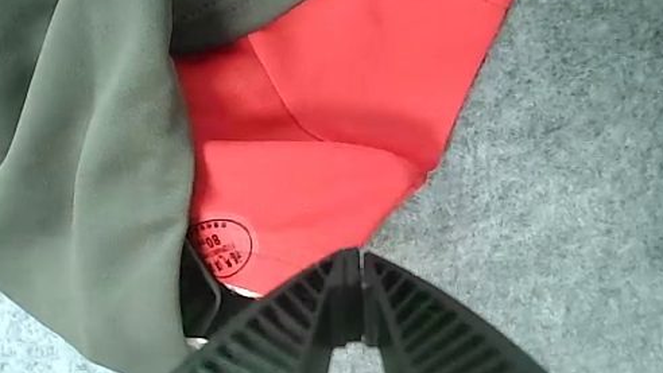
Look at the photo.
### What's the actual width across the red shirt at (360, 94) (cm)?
8.2 cm

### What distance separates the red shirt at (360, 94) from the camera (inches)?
9.4 in

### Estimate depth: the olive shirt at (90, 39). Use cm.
20.1 cm

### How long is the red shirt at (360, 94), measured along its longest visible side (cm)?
13.4 cm

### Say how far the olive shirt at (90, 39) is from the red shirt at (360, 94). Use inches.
3.7 in

